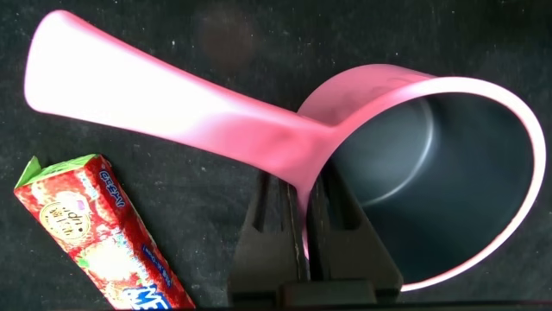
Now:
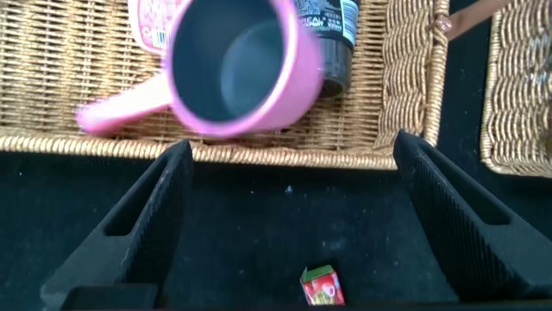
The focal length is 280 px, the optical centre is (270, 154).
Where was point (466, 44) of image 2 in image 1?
out of view
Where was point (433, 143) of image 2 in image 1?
out of view
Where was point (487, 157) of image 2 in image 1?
out of view
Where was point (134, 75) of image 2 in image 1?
out of view
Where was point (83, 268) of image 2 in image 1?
on the gripper
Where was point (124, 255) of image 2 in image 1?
on the gripper
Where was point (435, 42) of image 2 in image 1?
out of view
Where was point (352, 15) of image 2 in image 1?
out of view
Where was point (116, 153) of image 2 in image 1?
out of view
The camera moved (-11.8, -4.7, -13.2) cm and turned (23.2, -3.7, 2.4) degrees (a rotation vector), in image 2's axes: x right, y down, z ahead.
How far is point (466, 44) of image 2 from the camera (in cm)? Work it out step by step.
Match in image 1: out of view, so can't triangulate
Depth ≈ 27.4 cm
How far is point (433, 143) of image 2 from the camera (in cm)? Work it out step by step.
Match in image 1: out of view, so can't triangulate
Depth ≈ 18.9 cm
